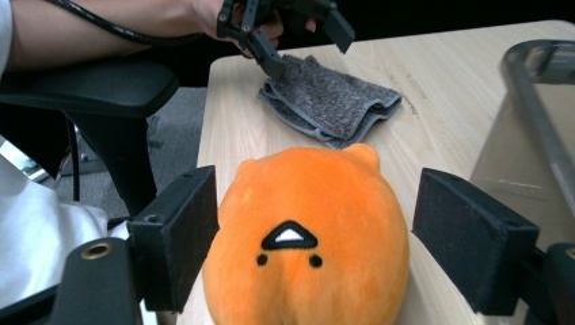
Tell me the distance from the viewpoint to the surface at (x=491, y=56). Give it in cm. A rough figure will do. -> Roughly 44 cm from the viewpoint.
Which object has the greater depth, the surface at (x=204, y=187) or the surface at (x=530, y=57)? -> The surface at (x=530, y=57) is farther.
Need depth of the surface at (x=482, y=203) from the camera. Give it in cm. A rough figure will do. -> 7 cm or so.
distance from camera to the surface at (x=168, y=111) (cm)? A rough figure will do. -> Estimated at 152 cm.
